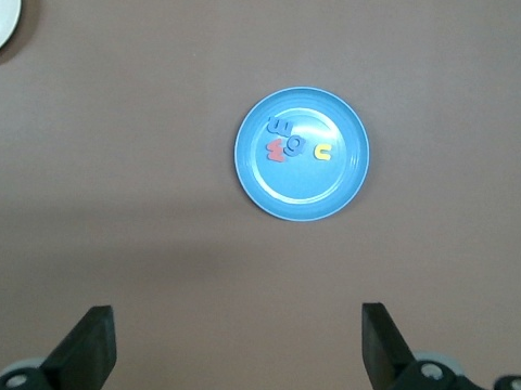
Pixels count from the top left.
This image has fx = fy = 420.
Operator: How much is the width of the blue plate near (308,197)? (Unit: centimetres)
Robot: 19.9cm
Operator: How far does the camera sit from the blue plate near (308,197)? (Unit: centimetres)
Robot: 63.3cm
